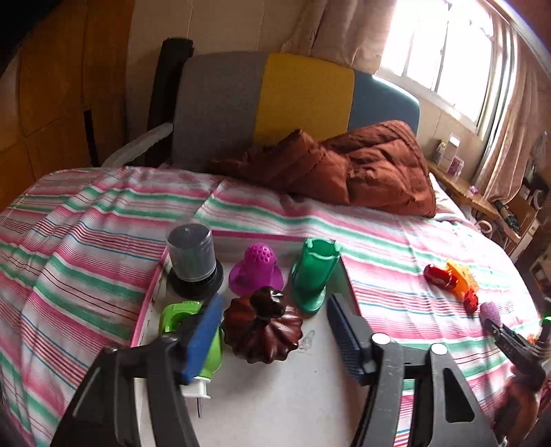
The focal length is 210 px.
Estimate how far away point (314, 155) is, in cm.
32.0
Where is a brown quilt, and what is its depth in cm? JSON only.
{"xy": [345, 164], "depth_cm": 37.0}
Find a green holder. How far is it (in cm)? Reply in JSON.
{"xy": [313, 272], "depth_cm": 19.4}
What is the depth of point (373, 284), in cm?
24.4
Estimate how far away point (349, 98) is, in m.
0.70
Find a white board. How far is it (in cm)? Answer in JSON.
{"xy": [295, 384], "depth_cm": 14.5}
